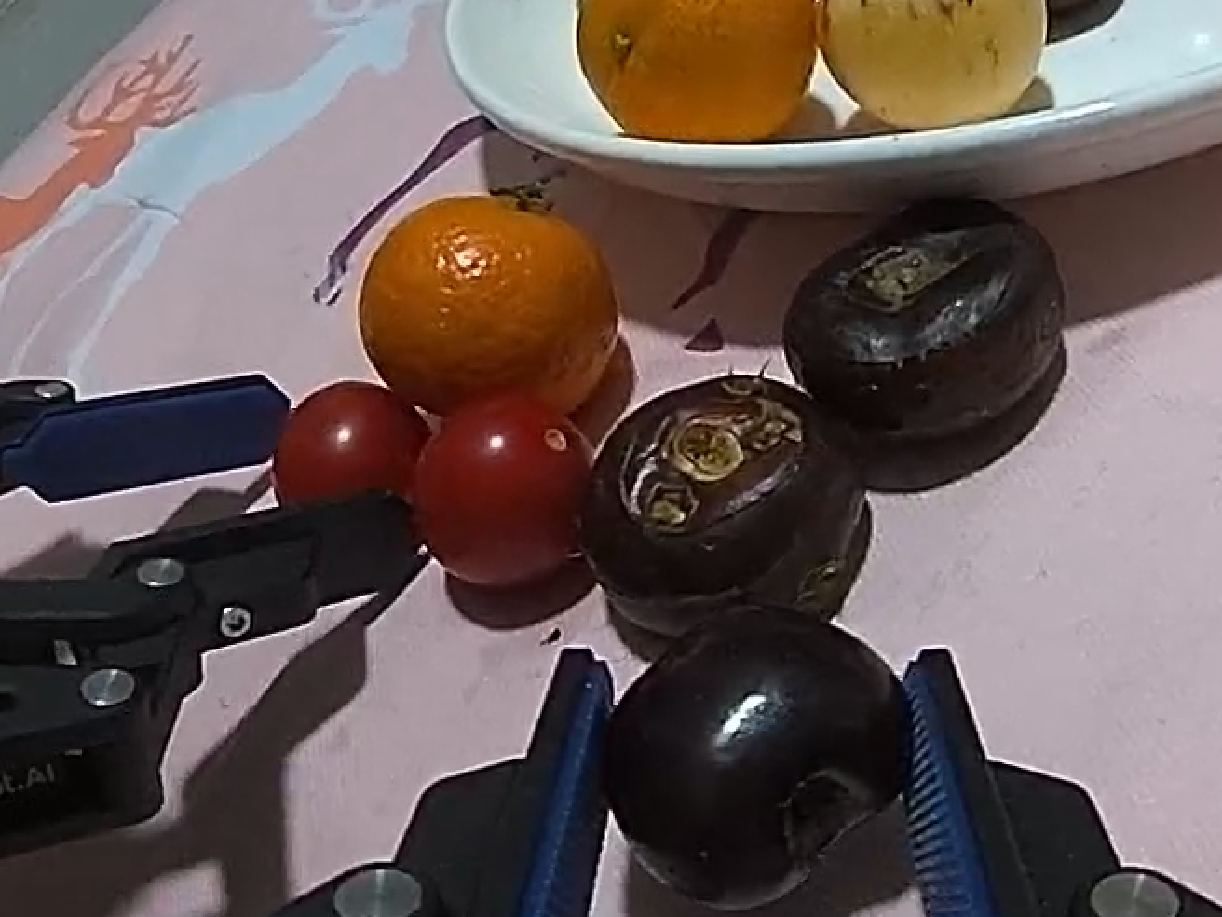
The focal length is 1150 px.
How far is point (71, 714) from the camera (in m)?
0.110
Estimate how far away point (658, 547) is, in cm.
15.2
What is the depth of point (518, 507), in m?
0.165
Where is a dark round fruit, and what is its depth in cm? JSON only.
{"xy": [757, 757], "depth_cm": 10.7}
